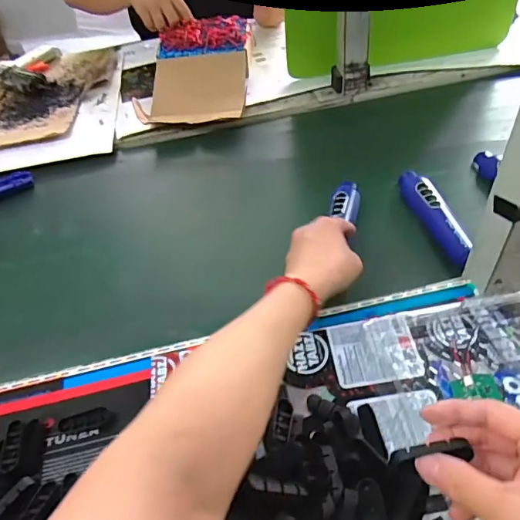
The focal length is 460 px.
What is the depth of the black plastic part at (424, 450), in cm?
28.5
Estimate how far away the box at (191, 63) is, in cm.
83.9
